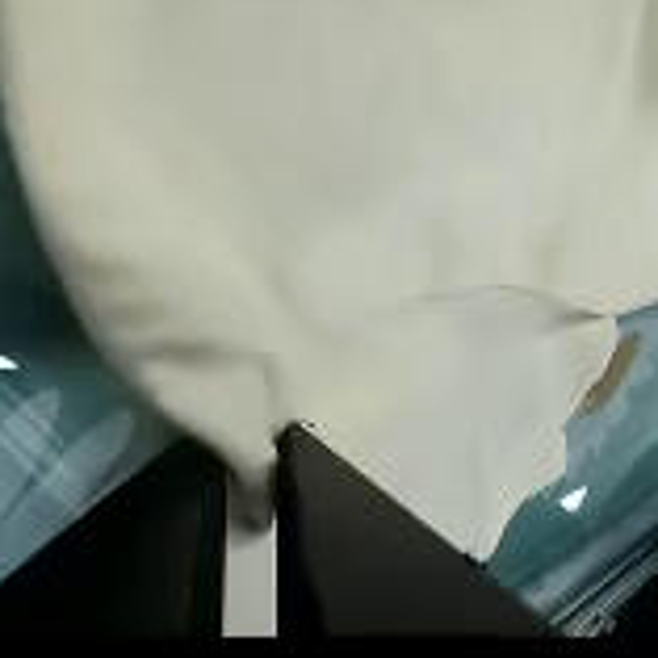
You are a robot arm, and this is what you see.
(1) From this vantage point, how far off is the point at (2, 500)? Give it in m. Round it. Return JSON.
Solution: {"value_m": 0.17}
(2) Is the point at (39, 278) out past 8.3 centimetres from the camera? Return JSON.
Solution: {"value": true}
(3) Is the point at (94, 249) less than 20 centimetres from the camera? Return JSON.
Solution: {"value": true}
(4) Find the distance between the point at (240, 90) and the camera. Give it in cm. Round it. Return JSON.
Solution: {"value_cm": 16}
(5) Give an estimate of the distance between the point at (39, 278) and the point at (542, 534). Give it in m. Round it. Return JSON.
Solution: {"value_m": 0.35}
